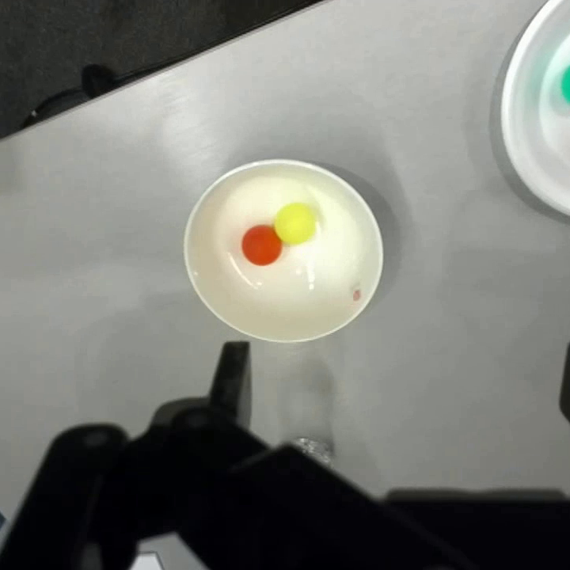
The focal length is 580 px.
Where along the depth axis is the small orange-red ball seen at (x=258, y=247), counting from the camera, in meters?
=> 0.545
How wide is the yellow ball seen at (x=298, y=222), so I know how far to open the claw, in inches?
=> 1.6
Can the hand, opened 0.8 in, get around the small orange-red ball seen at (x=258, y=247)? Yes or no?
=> No
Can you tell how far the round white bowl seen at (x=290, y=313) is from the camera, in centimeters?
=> 56.8
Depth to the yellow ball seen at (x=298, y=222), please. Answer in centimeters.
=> 52.2
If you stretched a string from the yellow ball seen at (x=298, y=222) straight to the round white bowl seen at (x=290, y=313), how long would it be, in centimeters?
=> 9.6
